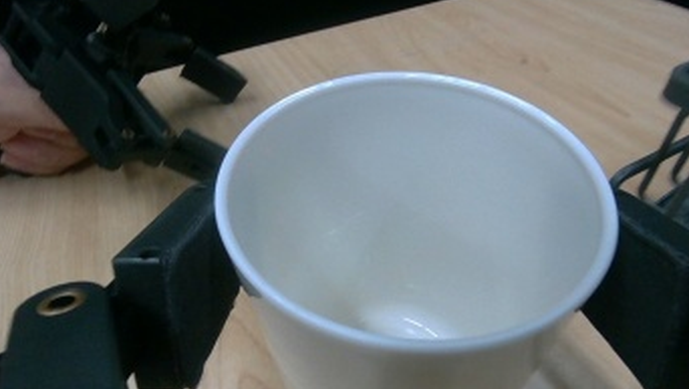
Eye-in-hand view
Would you say the white paper cup located at (414, 244) lies more than 30 cm from where the camera is? Return JSON. -> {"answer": false}
Who's farther from the camera here, point (313, 218) or point (17, 7)? Return JSON. -> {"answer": "point (17, 7)"}
How far does the camera sit from point (385, 172) in cm? Return JSON. -> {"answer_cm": 12.0}
Depth of point (464, 172) from the viewer in cm? Return JSON. -> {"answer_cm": 11.2}
